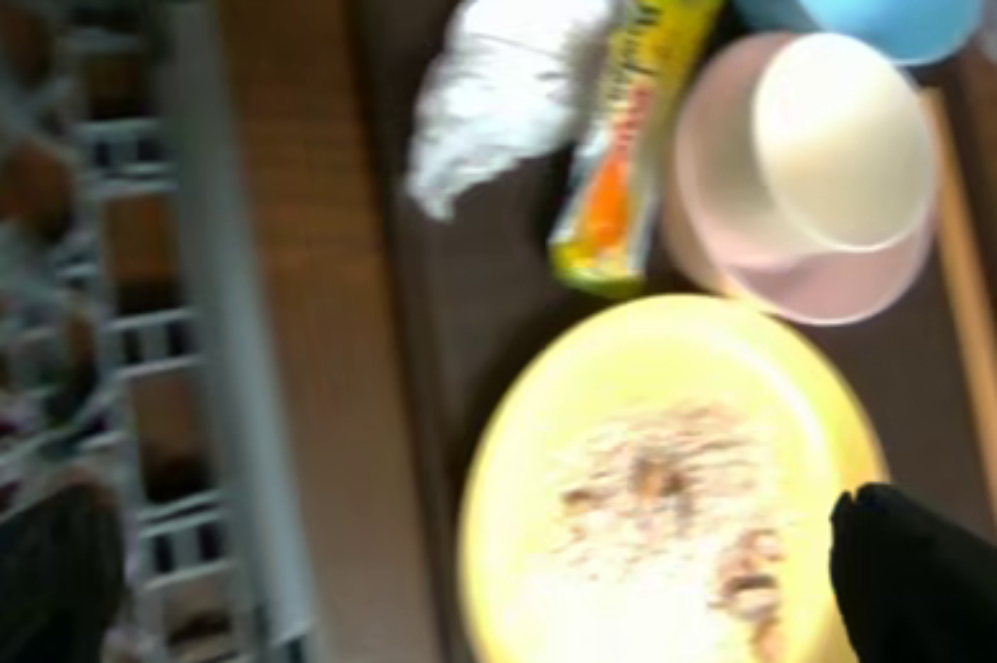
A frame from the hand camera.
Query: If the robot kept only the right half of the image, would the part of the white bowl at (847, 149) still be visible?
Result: yes
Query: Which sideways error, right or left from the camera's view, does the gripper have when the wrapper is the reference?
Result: left
